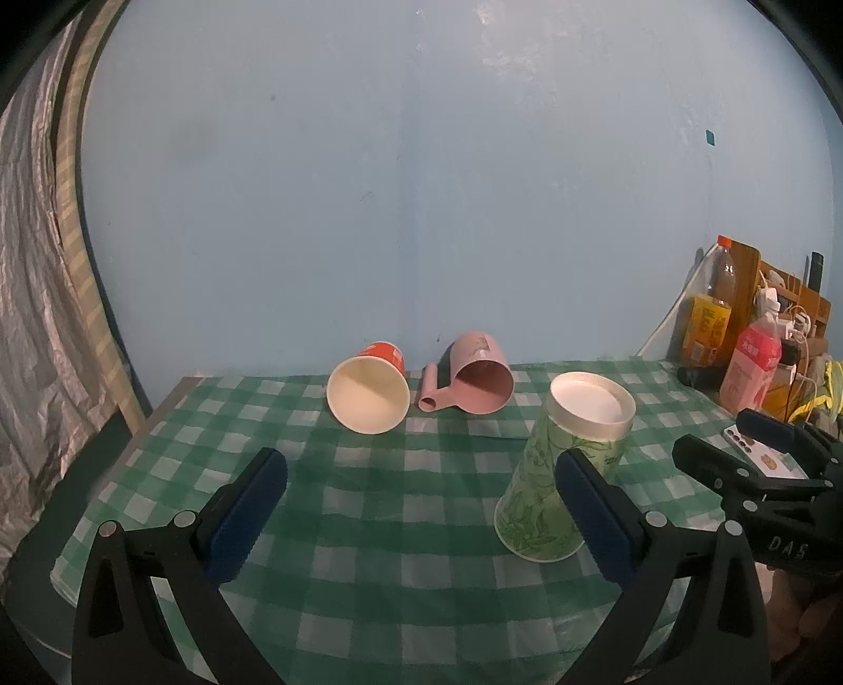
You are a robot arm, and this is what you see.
In terms of distance to the camera, which is greater: the pink handled mug or the green paper cup at (589, 412)? Use a full sentence.
Answer: Between the pink handled mug and the green paper cup at (589, 412), the greater distance from the camera belongs to the pink handled mug.
What gripper opening do I need for the red paper cup at (367, 393)? Use a full sentence.
Answer: The physical width of the red paper cup at (367, 393) comes out to 8.9 centimetres.
From the red paper cup at (367, 393), how far is the green paper cup at (589, 412)? Use a full sentence.
Answer: The direct distance between the red paper cup at (367, 393) and the green paper cup at (589, 412) works out to 26.2 centimetres.
